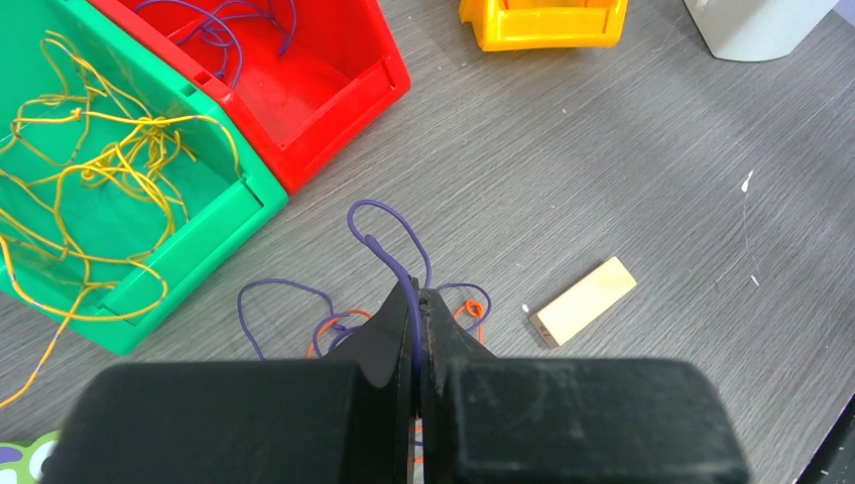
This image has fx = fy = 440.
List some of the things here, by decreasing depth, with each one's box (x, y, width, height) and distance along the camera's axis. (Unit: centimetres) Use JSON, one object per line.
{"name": "white container", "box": [684, 0, 154, 62], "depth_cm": 38.9}
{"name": "red plastic bin", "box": [89, 0, 321, 195], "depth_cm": 32.5}
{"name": "orange string", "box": [414, 299, 71, 164], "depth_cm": 28.4}
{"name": "wooden block", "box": [529, 257, 107, 91], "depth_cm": 27.7}
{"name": "yellow string", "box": [0, 31, 240, 377], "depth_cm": 26.8}
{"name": "green plastic bin", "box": [0, 0, 286, 354], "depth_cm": 23.7}

